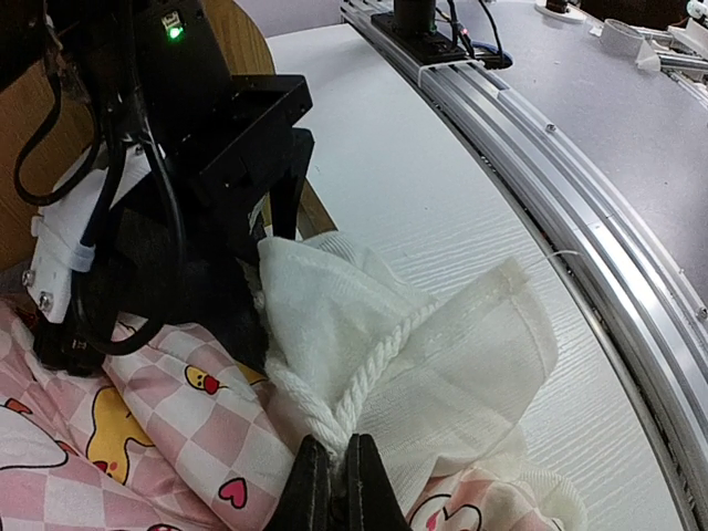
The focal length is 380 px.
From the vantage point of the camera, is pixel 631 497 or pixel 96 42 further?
pixel 631 497

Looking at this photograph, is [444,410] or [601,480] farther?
[601,480]

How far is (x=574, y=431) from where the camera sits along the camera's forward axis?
198 millimetres

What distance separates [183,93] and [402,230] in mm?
217

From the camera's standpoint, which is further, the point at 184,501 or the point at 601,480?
the point at 601,480

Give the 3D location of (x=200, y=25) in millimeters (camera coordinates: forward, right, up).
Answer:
(107, -49, 81)

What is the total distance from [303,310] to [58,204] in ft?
0.310

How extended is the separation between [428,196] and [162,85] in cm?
25.4

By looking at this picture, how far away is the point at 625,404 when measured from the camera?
0.661 ft

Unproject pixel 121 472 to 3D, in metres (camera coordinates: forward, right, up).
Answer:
(0.109, -0.083, -0.080)

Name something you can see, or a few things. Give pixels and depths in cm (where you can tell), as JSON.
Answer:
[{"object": "twisted cream cord", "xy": [371, 365]}, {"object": "quilt", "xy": [166, 426], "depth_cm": 10.9}]

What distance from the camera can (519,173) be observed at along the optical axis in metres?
0.323

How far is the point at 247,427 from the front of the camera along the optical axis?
0.365 ft

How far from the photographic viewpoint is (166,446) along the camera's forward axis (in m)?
0.106

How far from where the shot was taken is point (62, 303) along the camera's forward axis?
0.107 m

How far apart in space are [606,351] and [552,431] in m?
0.078

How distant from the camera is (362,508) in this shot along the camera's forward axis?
0.204ft

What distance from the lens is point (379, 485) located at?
69 mm
